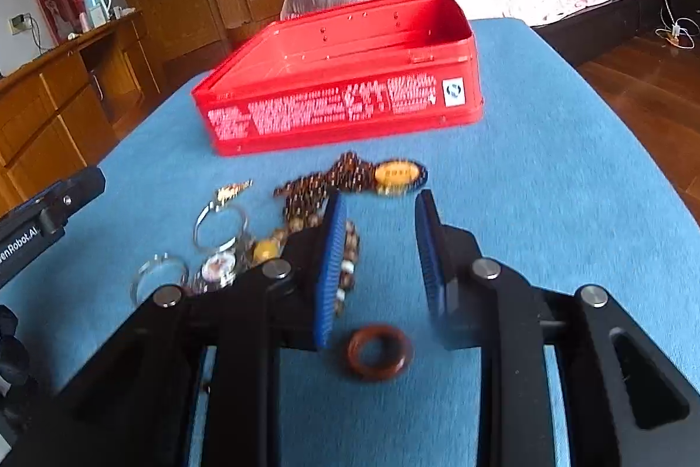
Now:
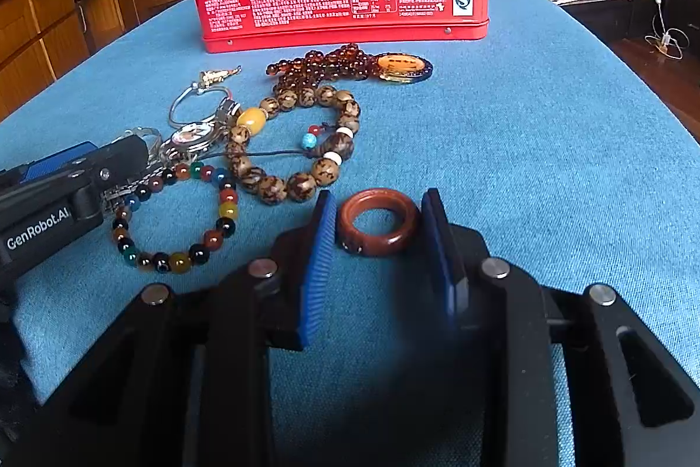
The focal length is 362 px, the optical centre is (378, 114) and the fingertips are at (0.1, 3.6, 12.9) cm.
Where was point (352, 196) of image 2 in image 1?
[355, 331]
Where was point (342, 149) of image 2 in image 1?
[345, 285]
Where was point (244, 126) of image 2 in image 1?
[261, 258]
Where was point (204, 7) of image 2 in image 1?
[208, 118]
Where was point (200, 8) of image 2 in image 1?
[205, 118]
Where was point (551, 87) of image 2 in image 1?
[542, 181]
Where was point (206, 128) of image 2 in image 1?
[228, 258]
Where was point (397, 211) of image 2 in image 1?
[394, 343]
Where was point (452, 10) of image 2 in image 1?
[444, 100]
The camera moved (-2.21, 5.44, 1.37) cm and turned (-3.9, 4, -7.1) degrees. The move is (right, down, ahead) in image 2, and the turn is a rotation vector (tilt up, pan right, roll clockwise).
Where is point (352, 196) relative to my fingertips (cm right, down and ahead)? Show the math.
In image 1: (355, 331)
Lens distortion: too large to triangulate
Depth by eye ≈ 12.6 cm
Right of the camera = (x − centre x) × depth / focal length = (352 − 378) × 12.6 / 362 = -0.9 cm
Down from the camera = (y − centre y) × depth / focal length = (196 − 114) × 12.6 / 362 = 2.9 cm
Offset = (right, down, depth) − fingertips = (-0.9, 2.9, 12.6) − (0.1, 3.6, 12.9) = (-1.0, -0.7, -0.3) cm
Between the fingers? yes
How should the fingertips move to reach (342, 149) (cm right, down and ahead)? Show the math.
In image 1: (345, 285)
Lens distortion: too large to triangulate
Depth by eye ≈ 15.1 cm
Right of the camera = (x − centre x) × depth / focal length = (342 − 378) × 15.1 / 362 = -1.5 cm
Down from the camera = (y − centre y) × depth / focal length = (149 − 114) × 15.1 / 362 = 1.5 cm
Offset = (right, down, depth) − fingertips = (-1.5, 1.5, 15.1) − (0.1, 3.6, 12.9) = (-1.6, -2.1, 2.2) cm
Between the fingers? no
